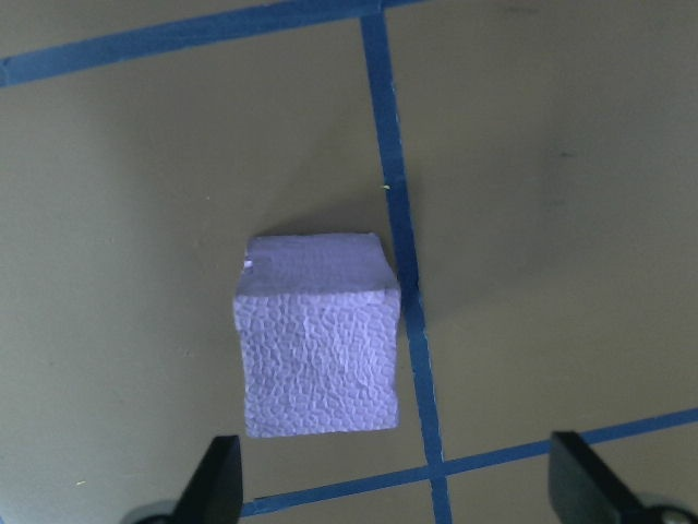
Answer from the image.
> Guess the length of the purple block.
8.3 centimeters
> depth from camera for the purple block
17.7 centimeters
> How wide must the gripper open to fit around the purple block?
5.5 centimeters
